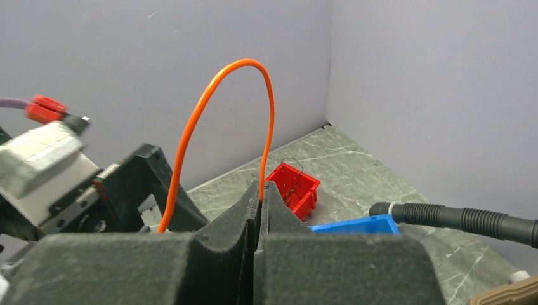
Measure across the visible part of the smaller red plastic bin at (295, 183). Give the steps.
Real size ≈ 13.5 cm
Edges: (276, 168), (315, 205)
Apparent size = √((315 − 276)² + (205 − 168)²) = 54 px
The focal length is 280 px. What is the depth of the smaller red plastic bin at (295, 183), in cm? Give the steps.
Depth = focal length × real size / apparent size = 280 × 13.5 / 54 = 70.0 cm
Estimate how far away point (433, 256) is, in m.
0.60
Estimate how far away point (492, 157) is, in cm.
53.2
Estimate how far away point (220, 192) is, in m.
0.78
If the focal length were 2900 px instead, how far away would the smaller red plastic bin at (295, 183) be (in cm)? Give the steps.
Depth = focal length × real size / apparent size = 2900 × 13.5 / 54 = 725.0 cm
